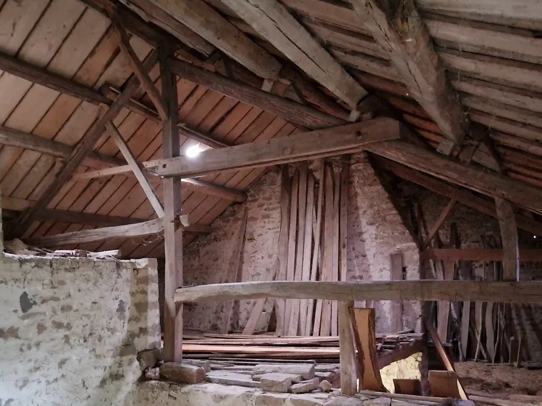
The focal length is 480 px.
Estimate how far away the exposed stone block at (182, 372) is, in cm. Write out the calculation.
Edge pixels: (159, 369), (205, 376)
Actual size ≈ 39.9 cm
Size in pixels = √((205 − 159)² + (376 − 369)²) = 47 px
Depth = focal length × actual size / size in pixels = 480 × 39.9 / 47 = 407.5 cm
